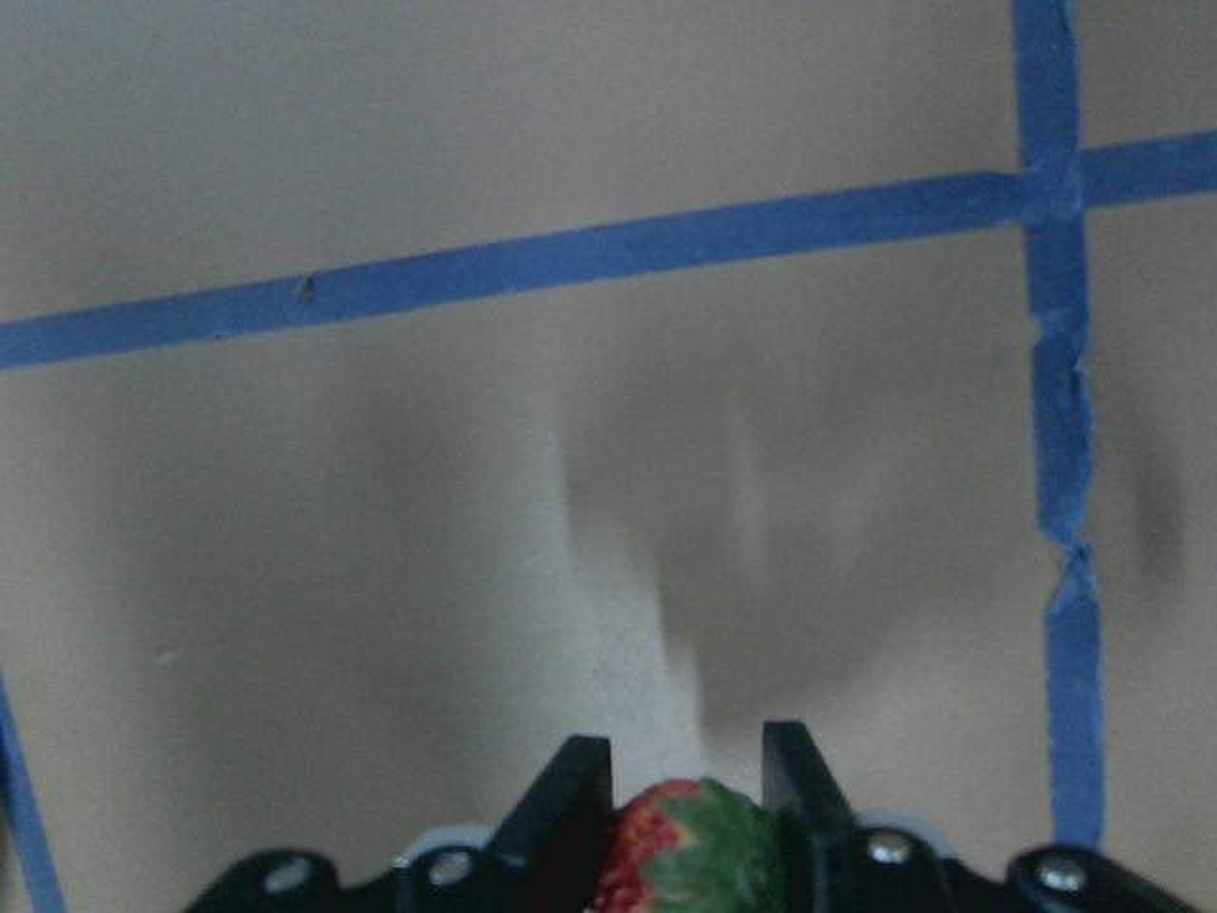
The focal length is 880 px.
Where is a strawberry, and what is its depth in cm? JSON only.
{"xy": [687, 851], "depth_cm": 12.4}
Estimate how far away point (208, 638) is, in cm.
19.1
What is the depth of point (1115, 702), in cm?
16.2
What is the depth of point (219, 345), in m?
0.180
